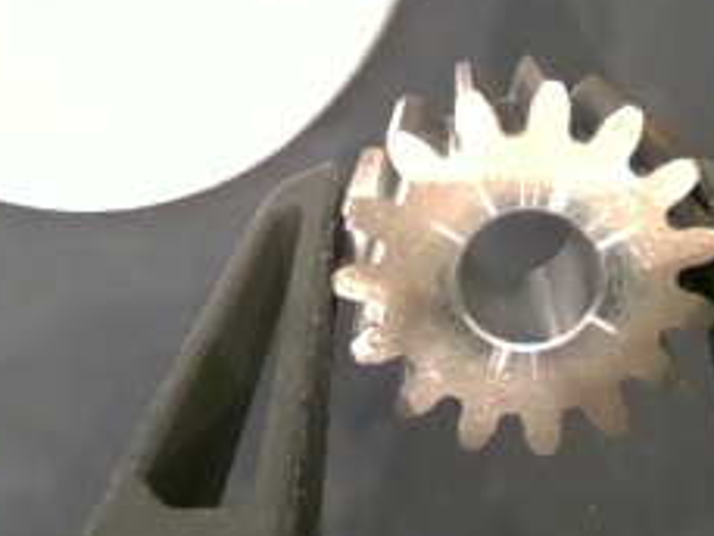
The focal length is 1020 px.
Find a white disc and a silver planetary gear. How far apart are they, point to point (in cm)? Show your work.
White disc: pixel (138, 70), depth ≈ 19.1 cm
Silver planetary gear: pixel (525, 347), depth ≈ 11.0 cm
Offset across the image ≈ 7.8 cm
Depth offset = 19.1 − 11.0 = 8.1 cm
Distance = √(offset across the image² + depth offset²) = √(7.8² + 8.1²) = 11.2 cm
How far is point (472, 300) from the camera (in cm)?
11.2
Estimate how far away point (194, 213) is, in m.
0.202
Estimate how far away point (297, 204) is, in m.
0.107
